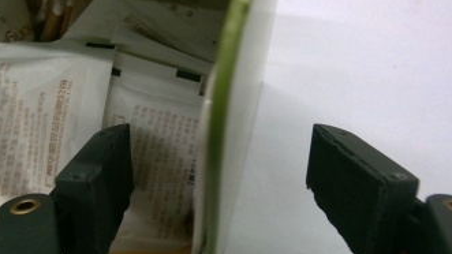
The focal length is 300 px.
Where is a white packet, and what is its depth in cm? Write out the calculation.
Position in the image: (154, 101)
Opposite edges: (142, 251), (157, 64)
Apparent size = √((157 − 142)² + (251 − 64)²) = 188 px
Actual size ≈ 6.7 cm
Depth = focal length × actual size / apparent size = 300 × 6.7 / 188 = 10.7 cm
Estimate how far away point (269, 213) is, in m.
0.15
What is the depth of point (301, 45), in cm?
22.6
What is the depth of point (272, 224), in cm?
14.6
